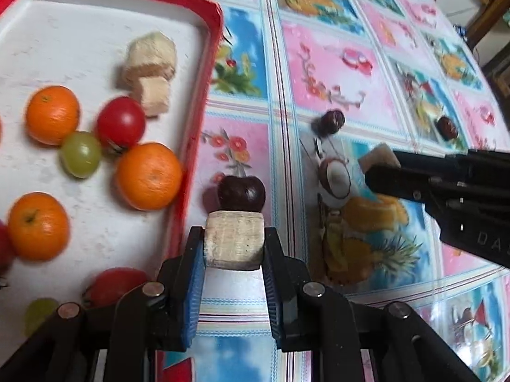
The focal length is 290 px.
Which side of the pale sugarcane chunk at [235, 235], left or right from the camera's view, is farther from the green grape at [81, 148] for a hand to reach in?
Right
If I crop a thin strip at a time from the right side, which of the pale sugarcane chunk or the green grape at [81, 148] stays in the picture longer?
The green grape
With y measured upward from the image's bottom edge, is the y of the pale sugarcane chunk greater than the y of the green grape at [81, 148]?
No
